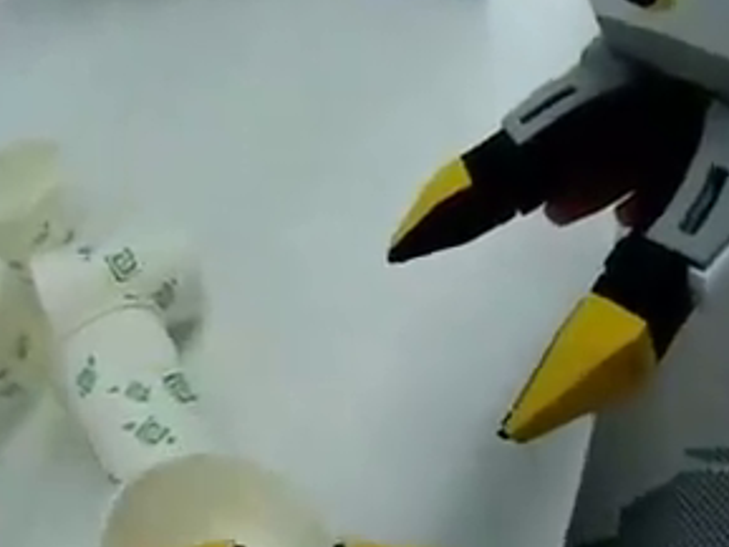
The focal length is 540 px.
1. If I drew a straight line from the surface at <306, 243> to the surface at <689, 228>, how long would it be, in inches?
9.8 in
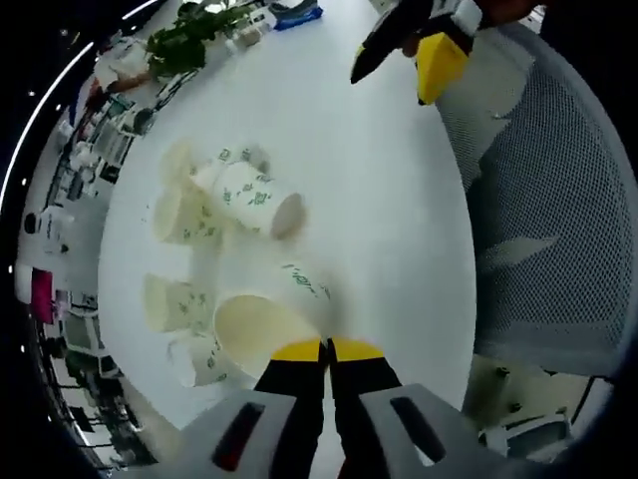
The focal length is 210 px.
2. If I drew a straight line from the surface at <266, 219> to the surface at <453, 219>, how long would it be, in inches?
7.1 in
